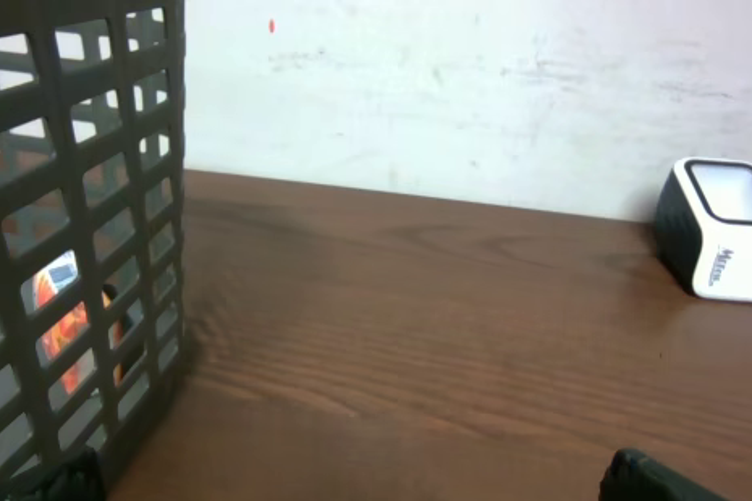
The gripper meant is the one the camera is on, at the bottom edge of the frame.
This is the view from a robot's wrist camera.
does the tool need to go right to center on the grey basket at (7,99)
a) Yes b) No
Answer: b)
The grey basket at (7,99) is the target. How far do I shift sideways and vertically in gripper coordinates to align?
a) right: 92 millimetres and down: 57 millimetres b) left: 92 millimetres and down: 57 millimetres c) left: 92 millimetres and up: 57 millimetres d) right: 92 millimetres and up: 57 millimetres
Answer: c)
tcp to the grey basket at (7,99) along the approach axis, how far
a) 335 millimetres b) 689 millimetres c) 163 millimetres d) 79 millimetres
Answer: d)
